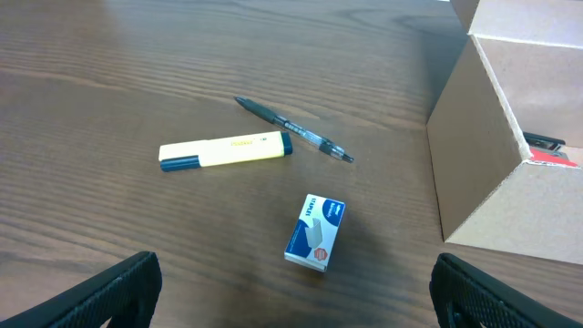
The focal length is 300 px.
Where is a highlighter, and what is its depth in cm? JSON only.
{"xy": [261, 146], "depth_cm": 26.7}
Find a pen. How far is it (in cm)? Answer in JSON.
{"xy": [326, 146], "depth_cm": 27.8}
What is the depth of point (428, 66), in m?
0.378
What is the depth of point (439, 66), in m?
0.377
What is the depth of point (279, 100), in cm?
32.8
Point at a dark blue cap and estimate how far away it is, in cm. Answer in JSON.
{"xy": [183, 163], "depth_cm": 25.6}
